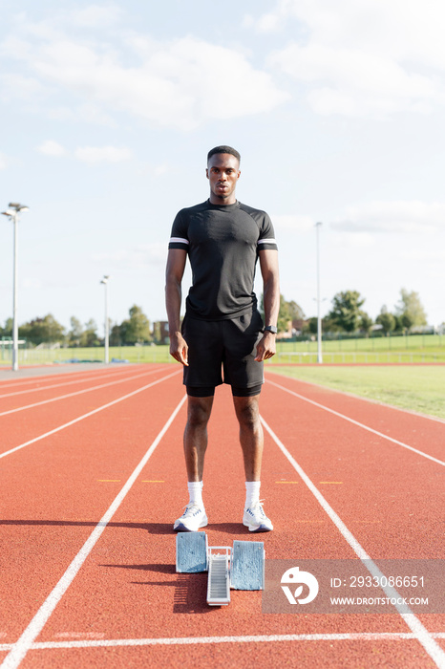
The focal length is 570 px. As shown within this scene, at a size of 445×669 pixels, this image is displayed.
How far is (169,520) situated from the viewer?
371 centimetres

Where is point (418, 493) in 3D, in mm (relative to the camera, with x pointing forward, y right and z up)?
(4449, 1533, -1242)

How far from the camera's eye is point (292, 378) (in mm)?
21656

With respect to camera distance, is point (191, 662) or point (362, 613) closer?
point (191, 662)

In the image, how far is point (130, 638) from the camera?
2.17 meters

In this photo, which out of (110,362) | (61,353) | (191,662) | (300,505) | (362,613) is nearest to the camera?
(191,662)

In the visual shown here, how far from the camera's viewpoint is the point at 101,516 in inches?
150

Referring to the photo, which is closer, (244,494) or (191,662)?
(191,662)

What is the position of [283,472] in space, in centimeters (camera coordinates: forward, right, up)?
(520, 55, -126)

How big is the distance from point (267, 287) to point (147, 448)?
346cm

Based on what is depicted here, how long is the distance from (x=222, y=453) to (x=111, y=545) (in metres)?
3.00

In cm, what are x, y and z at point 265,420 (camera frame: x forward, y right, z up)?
(894, 68, -136)

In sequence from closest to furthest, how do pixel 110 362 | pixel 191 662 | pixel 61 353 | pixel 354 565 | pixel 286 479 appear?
pixel 191 662, pixel 354 565, pixel 286 479, pixel 110 362, pixel 61 353

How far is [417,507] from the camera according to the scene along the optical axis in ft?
13.2

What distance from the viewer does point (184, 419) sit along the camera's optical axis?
905cm

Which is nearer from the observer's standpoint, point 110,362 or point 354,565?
point 354,565

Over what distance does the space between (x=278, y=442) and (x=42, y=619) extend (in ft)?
15.6

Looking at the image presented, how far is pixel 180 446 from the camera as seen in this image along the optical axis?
21.5ft

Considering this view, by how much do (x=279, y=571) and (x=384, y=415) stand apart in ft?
23.9

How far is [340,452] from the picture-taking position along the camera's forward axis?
6262mm

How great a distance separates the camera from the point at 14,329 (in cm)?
2597

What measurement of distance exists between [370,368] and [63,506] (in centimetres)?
3261

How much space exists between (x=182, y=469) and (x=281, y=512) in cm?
160
